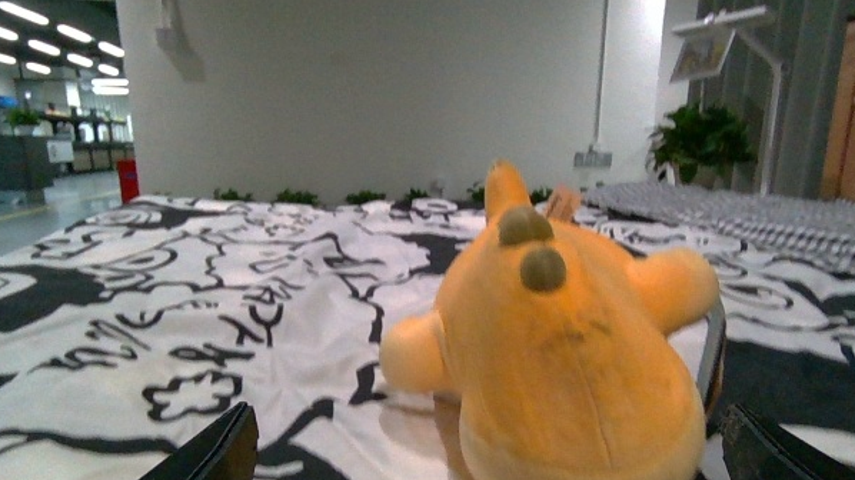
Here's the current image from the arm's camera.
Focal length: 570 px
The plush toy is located 0.108 m from the end effector's fingertips.
